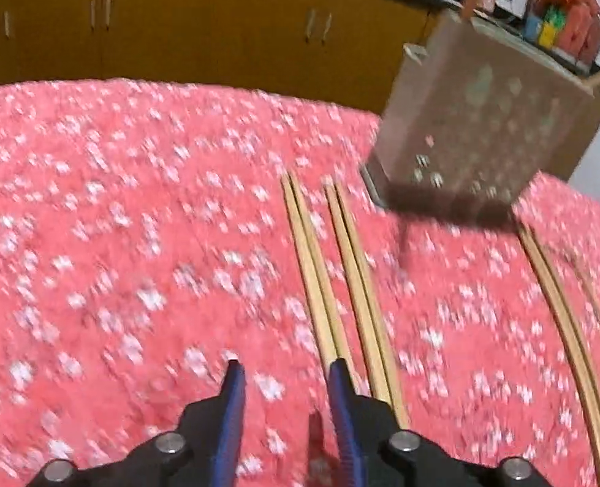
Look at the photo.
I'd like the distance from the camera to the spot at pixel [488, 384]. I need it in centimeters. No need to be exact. About 17 cm from the camera.
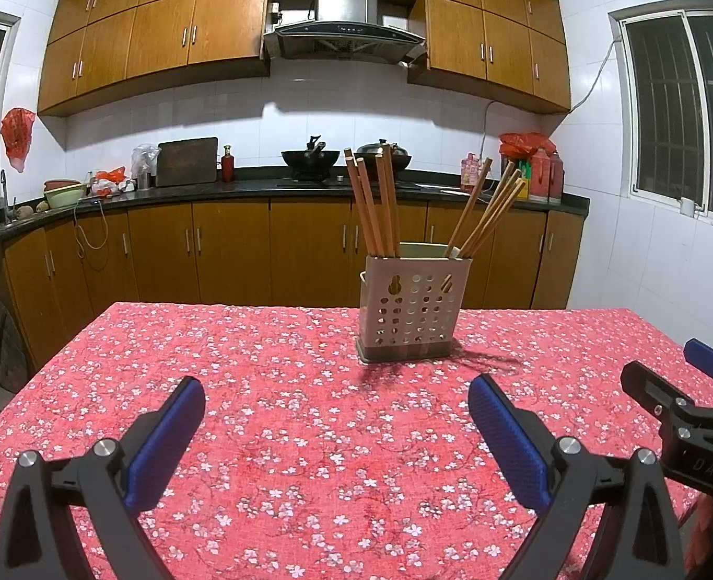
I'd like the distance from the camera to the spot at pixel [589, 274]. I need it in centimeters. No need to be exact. About 163 cm from the camera.
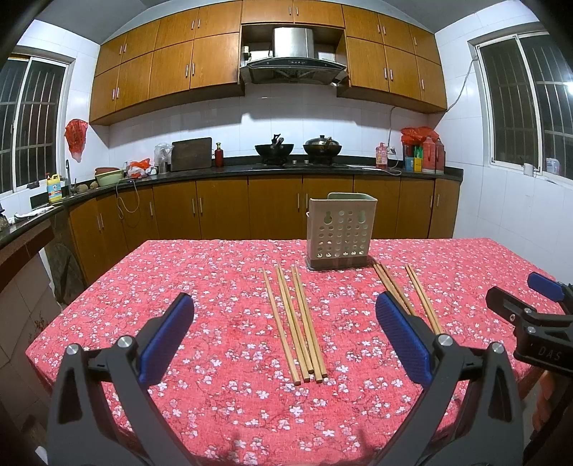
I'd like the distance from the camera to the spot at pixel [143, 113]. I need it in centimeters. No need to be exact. About 164 cm from the camera.
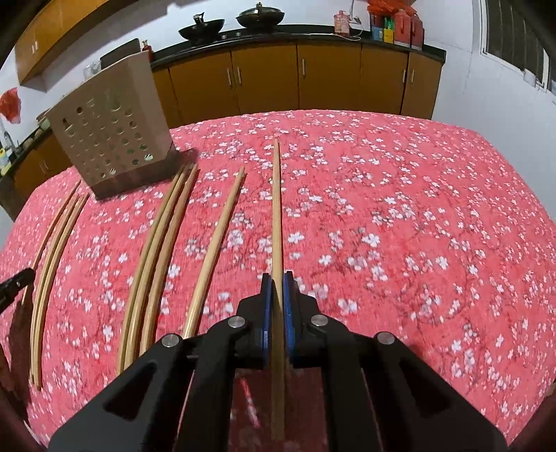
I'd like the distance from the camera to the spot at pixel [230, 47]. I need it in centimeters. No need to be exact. About 84 cm from the camera.
